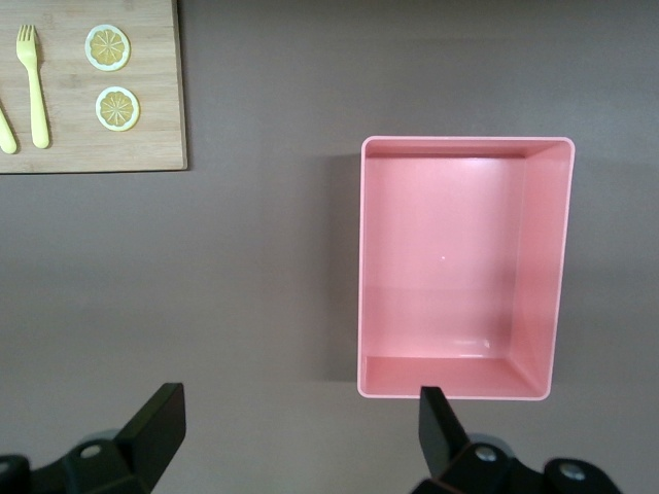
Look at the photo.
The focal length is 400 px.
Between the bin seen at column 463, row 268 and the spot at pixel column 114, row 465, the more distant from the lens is the bin seen at column 463, row 268.
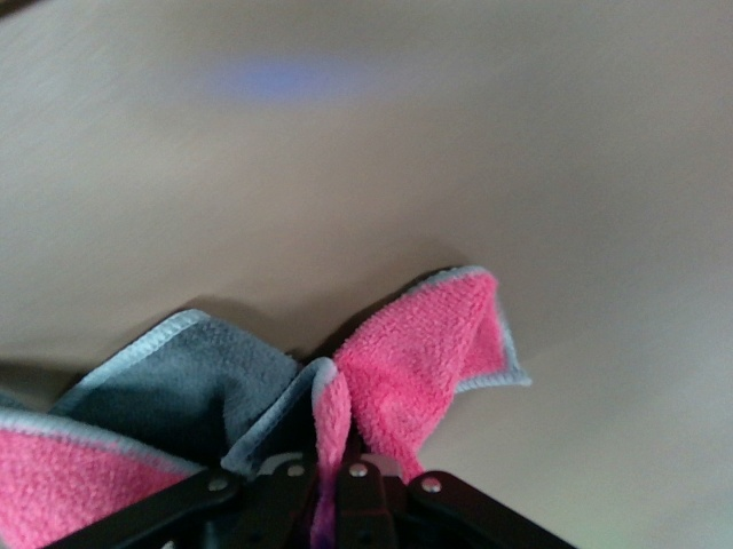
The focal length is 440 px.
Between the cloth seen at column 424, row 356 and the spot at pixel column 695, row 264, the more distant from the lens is the spot at pixel column 695, row 264.
